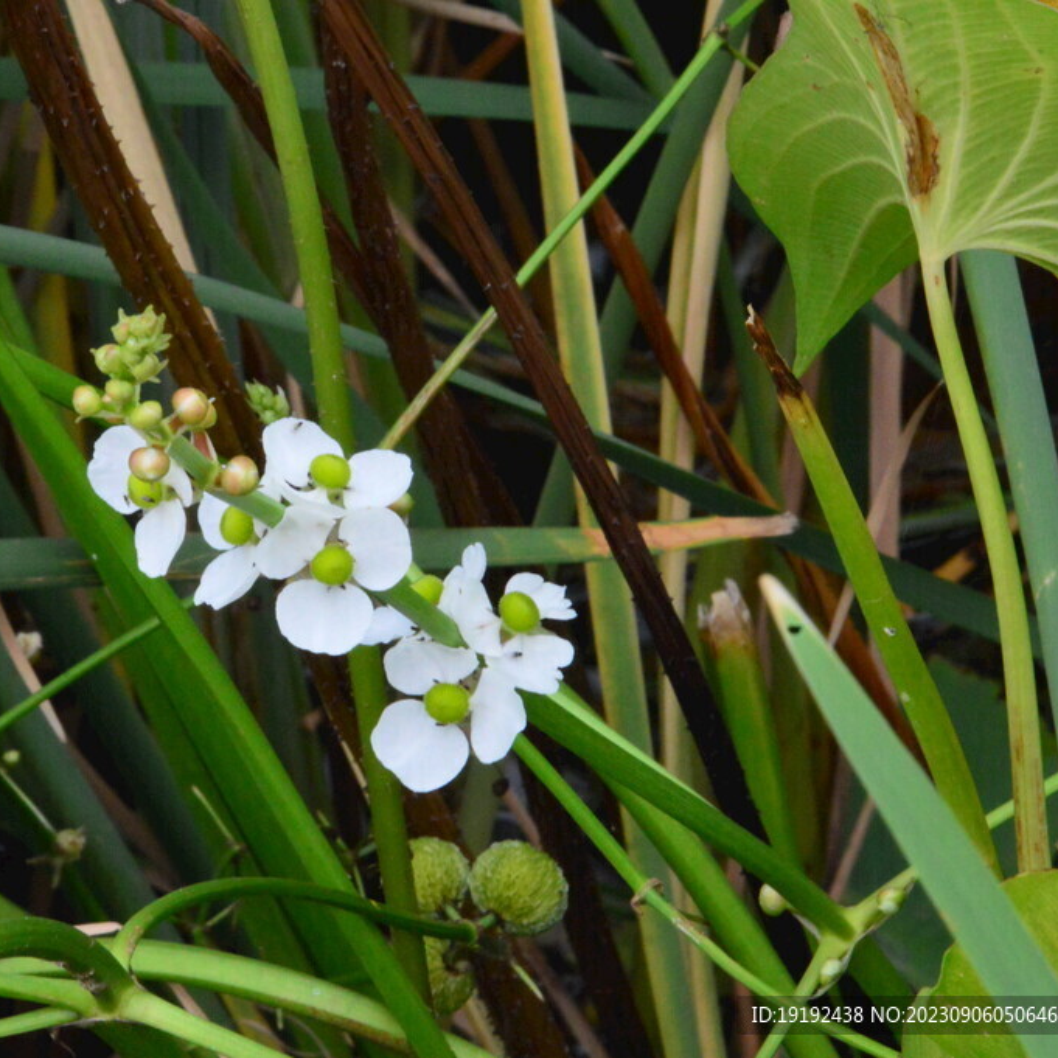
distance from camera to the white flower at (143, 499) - 10 in.
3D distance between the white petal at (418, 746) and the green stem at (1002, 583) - 5 in.
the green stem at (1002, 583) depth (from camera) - 13 in.
